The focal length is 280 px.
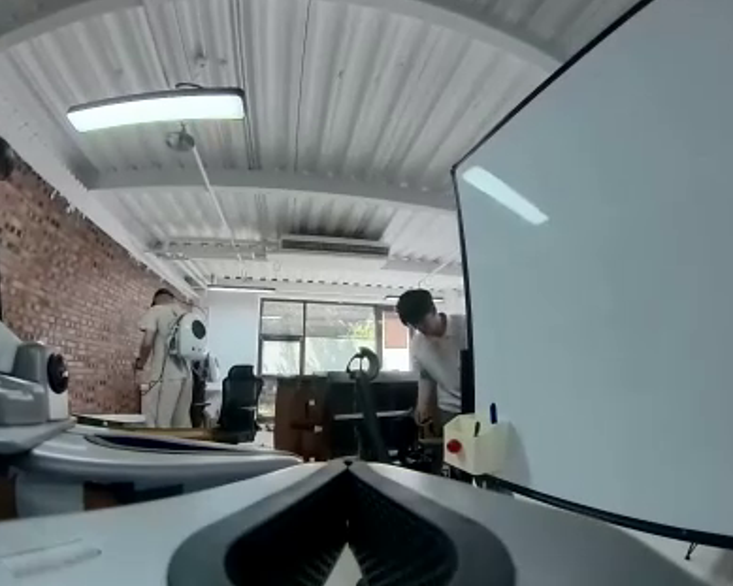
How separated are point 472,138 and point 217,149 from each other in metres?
2.17

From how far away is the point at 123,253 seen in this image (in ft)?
9.16

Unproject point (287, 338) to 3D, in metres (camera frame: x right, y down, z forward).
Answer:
(-1.292, 0.727, 4.494)

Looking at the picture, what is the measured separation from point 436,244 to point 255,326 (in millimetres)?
3149

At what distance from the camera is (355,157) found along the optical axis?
2.46 m

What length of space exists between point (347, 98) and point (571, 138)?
181.9 cm

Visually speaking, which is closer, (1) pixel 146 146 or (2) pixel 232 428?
(1) pixel 146 146

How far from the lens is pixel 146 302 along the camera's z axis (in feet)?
10.97

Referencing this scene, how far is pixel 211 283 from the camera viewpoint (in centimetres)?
439.0

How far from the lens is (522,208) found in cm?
60.9

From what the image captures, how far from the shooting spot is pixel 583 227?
18.35 inches

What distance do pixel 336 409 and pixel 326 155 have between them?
210.7 centimetres

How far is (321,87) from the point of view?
176.0cm

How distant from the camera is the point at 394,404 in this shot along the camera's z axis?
2090mm

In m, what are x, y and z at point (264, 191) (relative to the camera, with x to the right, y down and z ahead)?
(-0.942, -0.968, 2.544)

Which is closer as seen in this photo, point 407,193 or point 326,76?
point 326,76

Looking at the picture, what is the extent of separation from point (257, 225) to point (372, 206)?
1502 millimetres

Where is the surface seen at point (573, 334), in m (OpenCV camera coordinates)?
(0.384, 0.069, 0.460)

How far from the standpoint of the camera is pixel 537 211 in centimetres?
57.0

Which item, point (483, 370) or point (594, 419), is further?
point (483, 370)

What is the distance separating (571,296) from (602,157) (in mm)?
271

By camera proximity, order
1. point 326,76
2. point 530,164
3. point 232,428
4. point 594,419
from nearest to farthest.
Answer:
point 594,419, point 530,164, point 326,76, point 232,428

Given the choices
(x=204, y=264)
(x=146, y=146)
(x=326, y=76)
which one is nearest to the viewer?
(x=326, y=76)
